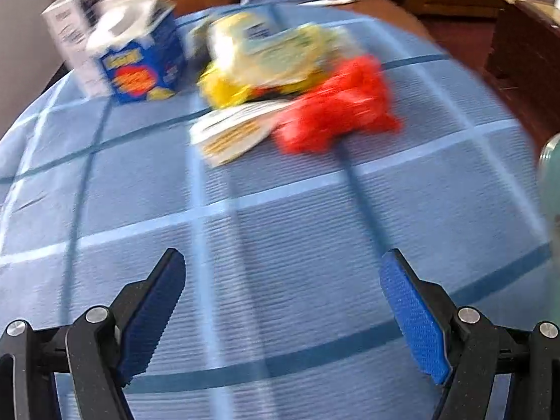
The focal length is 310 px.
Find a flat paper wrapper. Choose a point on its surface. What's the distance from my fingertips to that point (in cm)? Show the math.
Where the fingertips would meet: at (281, 254), depth ≈ 13.1 cm
Flat paper wrapper: at (231, 134), depth ≈ 22.0 cm
Ahead = object depth - fingertip depth = 22.0 - 13.1 = 8.9 cm
Right of the fingertips ≈ -3.6 cm
Down from the fingertips ≈ -6.3 cm
Straight-line distance = sqrt(ahead^2 + right^2 + down^2) = sqrt(8.9^2 + (-3.6)^2 + (-6.3)^2) = 11.5 cm
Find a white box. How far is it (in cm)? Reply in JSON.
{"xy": [73, 31], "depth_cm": 24.1}
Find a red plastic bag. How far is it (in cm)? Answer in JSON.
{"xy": [334, 111], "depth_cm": 20.0}
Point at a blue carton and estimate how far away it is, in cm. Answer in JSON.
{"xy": [141, 61], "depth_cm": 25.9}
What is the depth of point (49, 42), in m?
1.551
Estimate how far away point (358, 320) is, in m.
0.139
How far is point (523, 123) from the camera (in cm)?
101.7
